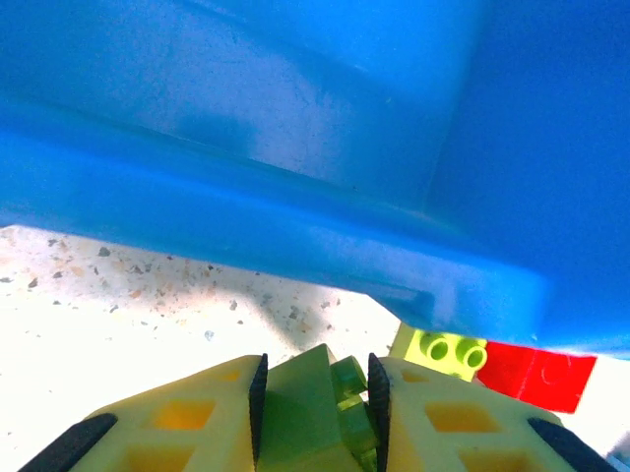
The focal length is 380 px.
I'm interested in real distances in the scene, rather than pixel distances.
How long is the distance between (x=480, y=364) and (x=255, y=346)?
0.257 ft

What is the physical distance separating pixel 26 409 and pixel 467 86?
15.9cm

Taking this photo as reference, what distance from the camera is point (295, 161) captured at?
0.373 feet

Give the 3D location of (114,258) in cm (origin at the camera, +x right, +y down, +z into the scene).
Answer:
(-5.5, 0.6, 10.5)

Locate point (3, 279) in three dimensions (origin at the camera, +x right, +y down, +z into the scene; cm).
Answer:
(-8.0, 1.1, 9.8)

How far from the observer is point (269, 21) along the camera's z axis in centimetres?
10.3

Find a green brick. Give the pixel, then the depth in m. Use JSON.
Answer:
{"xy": [309, 428], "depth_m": 0.077}

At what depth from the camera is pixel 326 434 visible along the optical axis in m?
0.074

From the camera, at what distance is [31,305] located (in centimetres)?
10.1

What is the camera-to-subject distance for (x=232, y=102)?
0.345ft

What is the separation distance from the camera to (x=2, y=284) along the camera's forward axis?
0.098 meters

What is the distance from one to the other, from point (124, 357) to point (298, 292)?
0.180 feet

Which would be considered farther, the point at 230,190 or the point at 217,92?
the point at 217,92

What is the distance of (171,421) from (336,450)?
3.1 centimetres

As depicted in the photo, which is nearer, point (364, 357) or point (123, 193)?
point (123, 193)

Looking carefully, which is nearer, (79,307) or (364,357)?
(79,307)

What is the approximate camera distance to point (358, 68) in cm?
11.2

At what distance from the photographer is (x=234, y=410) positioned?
0.064 m
